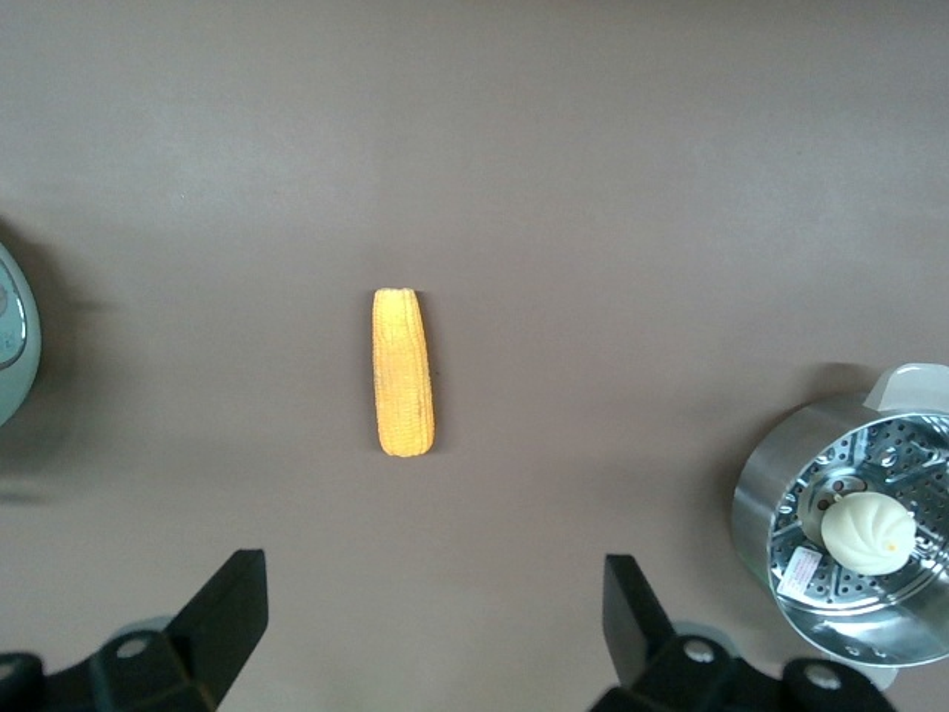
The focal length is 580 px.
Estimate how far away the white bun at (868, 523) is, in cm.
52.5
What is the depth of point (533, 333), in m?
0.543
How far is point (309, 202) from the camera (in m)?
0.525
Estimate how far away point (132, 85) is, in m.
0.509
